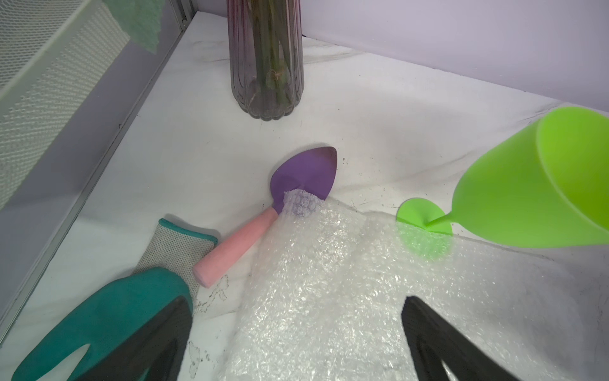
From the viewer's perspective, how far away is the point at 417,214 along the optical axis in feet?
0.937

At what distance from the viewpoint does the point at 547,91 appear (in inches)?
15.85

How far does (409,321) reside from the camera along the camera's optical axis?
91 mm

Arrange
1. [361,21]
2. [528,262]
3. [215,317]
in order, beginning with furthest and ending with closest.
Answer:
[361,21], [528,262], [215,317]

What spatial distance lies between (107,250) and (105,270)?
20 millimetres

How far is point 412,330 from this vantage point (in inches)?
3.47

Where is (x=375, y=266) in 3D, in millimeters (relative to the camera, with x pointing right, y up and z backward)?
(89, -88, -255)

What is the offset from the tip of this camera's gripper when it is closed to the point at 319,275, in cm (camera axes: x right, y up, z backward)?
(2.1, -4.4, -15.0)

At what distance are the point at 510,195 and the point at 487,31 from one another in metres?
0.357

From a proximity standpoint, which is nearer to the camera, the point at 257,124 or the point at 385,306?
the point at 385,306

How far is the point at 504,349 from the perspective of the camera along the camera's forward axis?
0.779 ft

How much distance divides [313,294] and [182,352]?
168mm

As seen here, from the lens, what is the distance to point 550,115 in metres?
0.138

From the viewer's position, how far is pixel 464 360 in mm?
62

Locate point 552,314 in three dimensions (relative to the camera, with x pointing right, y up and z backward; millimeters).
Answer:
(303, -143, -257)

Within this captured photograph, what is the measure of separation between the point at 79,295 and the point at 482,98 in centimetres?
63.1

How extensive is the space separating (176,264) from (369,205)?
0.781 feet

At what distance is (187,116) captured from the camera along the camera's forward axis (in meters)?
0.305

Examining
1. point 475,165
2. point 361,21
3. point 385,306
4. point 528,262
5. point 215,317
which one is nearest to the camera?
point 475,165

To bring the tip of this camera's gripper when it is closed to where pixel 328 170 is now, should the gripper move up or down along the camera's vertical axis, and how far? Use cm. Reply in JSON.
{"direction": "up", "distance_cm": 7.1}

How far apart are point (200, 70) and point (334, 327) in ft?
1.265

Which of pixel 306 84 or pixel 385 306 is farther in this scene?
pixel 306 84

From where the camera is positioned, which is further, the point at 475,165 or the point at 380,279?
the point at 380,279

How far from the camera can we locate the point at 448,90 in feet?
1.255

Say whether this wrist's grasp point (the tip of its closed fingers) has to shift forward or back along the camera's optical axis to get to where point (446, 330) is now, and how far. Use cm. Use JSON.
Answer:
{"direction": "back", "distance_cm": 2.3}

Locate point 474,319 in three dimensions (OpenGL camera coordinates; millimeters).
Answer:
(200, -142, -246)

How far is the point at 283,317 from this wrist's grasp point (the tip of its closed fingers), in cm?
15.4
